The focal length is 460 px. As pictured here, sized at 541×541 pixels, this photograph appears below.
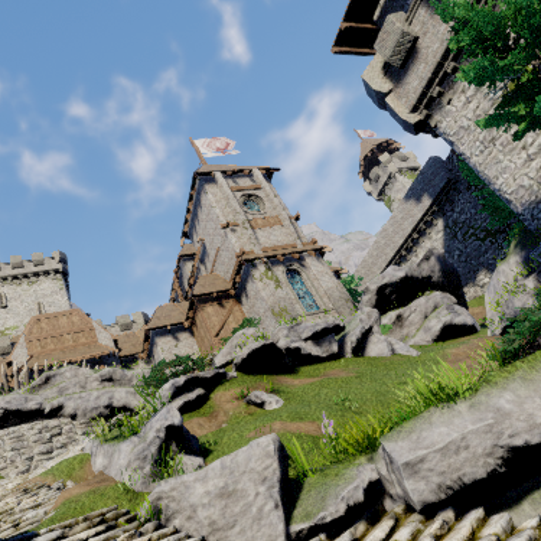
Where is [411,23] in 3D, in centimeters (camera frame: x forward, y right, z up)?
(2133, 580, 1010)

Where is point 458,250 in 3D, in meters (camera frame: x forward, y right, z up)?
(36.83, 14.15, 1.24)

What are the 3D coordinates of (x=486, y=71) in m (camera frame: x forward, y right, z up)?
(13.59, 5.71, 5.17)

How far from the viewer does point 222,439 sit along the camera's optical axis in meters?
11.3

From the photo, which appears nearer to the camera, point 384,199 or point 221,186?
point 221,186

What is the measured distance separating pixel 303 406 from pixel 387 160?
6531 cm

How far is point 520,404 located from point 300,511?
3393 mm

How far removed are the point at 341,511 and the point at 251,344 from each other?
10.1 m

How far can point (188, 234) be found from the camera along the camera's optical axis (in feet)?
132

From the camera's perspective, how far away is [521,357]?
7.79 metres

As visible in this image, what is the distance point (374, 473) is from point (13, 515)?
23.8ft

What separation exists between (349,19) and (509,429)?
97.5 ft

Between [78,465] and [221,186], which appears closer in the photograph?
[78,465]

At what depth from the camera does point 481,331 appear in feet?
80.5

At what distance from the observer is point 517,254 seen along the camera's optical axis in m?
18.9

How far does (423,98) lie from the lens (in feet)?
69.9

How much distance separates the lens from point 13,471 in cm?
1603

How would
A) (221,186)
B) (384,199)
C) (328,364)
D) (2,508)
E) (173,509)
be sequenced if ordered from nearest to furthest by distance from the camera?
(173,509), (2,508), (328,364), (221,186), (384,199)

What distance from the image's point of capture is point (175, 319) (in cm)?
3355

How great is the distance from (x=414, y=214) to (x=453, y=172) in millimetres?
4368

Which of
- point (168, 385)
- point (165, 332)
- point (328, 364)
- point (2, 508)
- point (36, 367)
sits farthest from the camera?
point (165, 332)

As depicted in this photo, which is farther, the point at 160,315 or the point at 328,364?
the point at 160,315

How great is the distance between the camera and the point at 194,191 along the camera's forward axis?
36.7 metres
